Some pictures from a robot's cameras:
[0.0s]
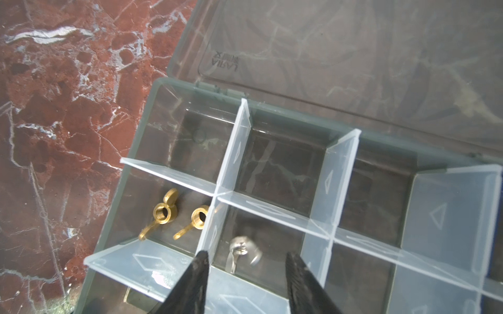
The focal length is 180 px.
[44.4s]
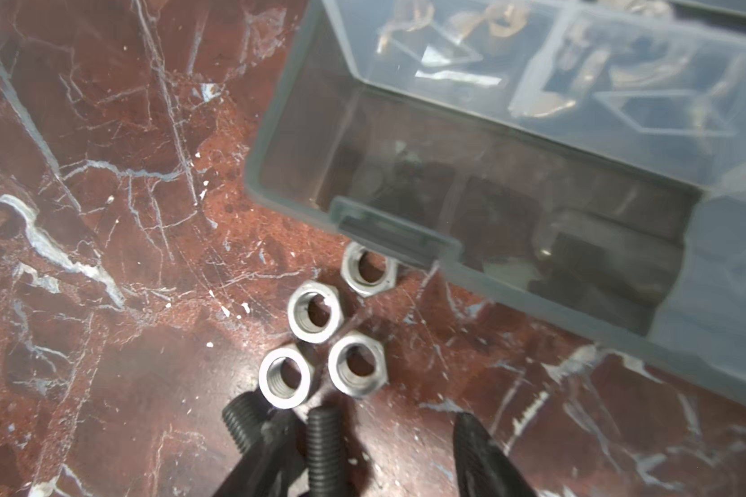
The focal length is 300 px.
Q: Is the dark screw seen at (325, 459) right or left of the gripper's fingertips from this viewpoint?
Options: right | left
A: left
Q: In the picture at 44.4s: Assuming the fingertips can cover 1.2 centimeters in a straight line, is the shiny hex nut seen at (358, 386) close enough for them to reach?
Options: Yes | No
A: No
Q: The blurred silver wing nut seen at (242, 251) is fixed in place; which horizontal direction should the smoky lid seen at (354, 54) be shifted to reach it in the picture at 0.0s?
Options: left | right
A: left
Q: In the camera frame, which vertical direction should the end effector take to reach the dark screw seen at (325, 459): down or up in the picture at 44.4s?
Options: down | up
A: down
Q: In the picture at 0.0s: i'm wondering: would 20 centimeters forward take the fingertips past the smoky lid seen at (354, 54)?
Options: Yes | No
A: Yes
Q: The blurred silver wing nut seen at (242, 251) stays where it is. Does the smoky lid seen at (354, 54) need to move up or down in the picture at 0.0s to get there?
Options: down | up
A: down
